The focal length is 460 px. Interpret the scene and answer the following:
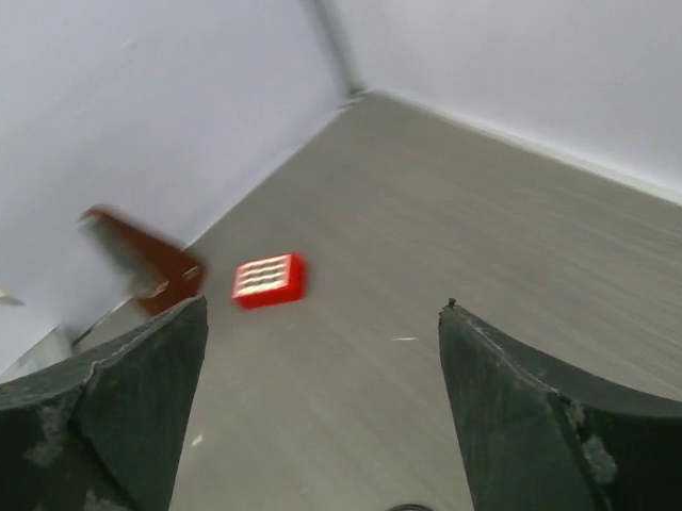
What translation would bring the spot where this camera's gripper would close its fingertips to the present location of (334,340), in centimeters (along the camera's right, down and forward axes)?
(-0.2, 9.3, 44.9)

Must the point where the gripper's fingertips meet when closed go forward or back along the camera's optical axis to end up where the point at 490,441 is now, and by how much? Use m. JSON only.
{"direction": "back", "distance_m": 0.046}

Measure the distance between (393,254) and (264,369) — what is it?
9.23 inches

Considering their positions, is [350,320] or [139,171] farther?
[139,171]

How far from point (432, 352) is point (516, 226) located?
0.668 ft

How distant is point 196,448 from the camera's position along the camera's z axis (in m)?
0.57

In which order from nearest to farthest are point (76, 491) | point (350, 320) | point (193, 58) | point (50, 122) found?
point (76, 491)
point (350, 320)
point (50, 122)
point (193, 58)

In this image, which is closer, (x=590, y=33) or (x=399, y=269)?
(x=590, y=33)

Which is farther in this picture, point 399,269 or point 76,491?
point 399,269

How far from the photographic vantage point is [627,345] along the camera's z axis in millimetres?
475

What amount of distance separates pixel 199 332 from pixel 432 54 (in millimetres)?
685

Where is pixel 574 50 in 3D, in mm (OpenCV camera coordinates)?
(267, -234, 531)

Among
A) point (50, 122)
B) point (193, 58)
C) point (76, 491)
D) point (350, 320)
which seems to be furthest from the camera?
point (193, 58)

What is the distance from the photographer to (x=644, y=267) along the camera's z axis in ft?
1.69

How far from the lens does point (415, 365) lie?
1.771 ft

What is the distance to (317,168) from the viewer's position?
2.672ft

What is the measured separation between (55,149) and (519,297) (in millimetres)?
687

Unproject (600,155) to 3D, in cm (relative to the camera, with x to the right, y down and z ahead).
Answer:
(33.9, -13.0, 60.8)

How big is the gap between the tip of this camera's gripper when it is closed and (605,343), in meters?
0.44

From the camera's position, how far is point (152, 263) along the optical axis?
0.67 metres

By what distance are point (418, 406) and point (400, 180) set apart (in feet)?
1.17

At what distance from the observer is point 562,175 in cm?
62.7

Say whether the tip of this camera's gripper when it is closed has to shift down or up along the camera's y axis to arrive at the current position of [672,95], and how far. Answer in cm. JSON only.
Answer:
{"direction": "up", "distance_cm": 18.4}

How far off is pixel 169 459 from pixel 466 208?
587 mm

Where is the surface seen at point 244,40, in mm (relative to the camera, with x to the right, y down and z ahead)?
(-166, -368, 784)

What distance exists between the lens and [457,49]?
2.189ft

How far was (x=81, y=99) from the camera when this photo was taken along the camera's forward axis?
2.197 feet
